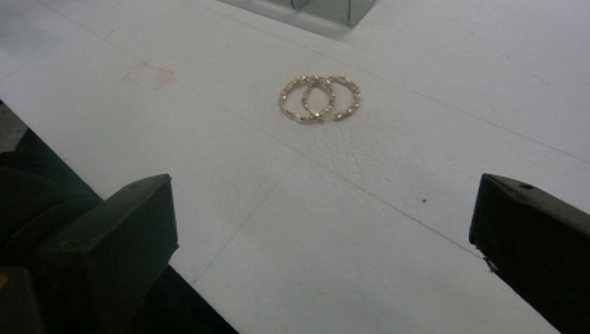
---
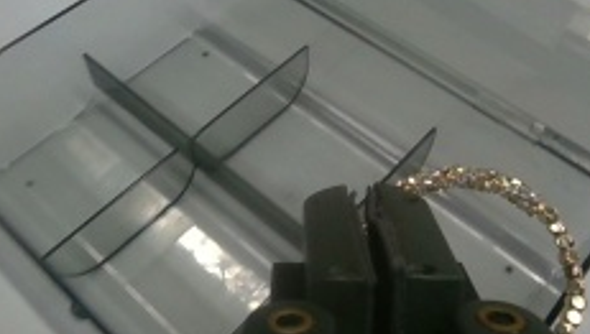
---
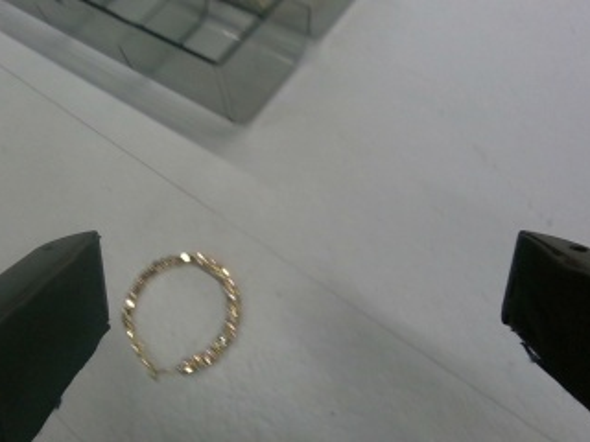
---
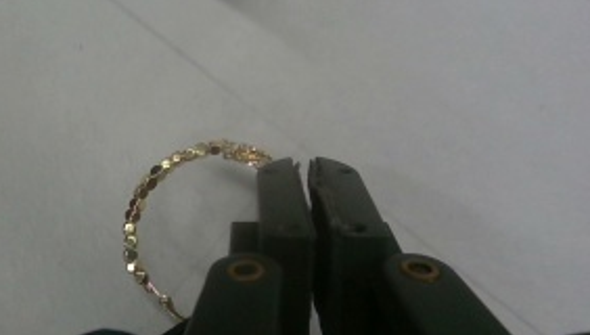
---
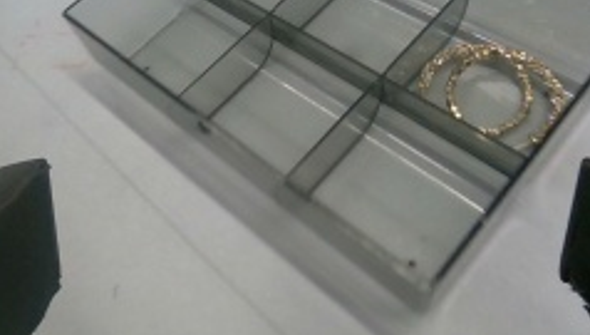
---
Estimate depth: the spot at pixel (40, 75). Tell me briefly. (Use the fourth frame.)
It's about 135 mm away.
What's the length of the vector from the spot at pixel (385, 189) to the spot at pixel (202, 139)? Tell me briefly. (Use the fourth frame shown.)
The distance is about 53 mm.
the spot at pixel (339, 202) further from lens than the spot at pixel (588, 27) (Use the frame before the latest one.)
Nope
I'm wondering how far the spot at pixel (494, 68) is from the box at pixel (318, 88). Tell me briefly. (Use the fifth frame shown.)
Around 73 mm, point to point.
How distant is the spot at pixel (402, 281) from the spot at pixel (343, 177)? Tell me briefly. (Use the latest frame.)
About 46 mm apart.
